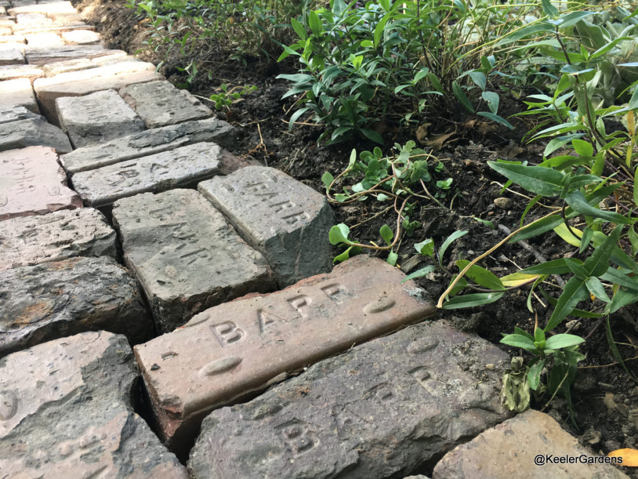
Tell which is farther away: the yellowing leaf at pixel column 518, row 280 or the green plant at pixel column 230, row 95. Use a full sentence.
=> In this photo, of the yellowing leaf at pixel column 518, row 280 and the green plant at pixel column 230, row 95, the more distant one is the green plant.
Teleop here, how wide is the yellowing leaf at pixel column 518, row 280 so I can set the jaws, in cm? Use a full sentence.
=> In reality, the yellowing leaf at pixel column 518, row 280 is 1.1 centimeters wide.
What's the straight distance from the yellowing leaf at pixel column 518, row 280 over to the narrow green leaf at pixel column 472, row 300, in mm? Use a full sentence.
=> The narrow green leaf at pixel column 472, row 300 lies at a distance from the yellowing leaf at pixel column 518, row 280 of about 41 millimeters.
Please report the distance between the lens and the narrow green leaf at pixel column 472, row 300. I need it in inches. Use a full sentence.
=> Relative to the camera, the narrow green leaf at pixel column 472, row 300 sits at a depth of 26.5 inches.
